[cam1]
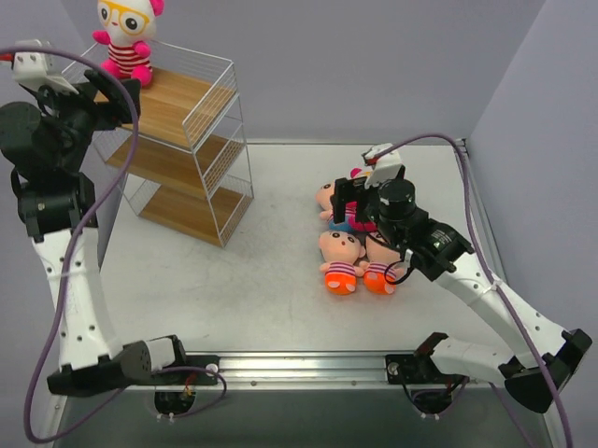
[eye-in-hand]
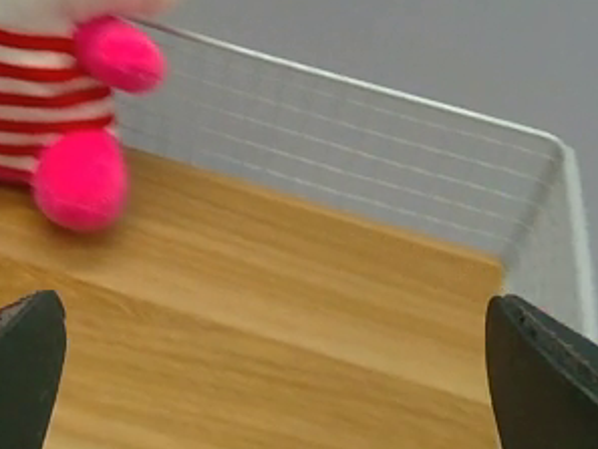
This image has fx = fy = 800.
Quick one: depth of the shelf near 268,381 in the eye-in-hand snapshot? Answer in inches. 11.7
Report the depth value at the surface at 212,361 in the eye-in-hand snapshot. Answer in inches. 11.8
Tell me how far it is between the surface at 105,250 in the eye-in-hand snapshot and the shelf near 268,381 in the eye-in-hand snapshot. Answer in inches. 3.6
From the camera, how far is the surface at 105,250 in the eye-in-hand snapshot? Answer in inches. 13.1
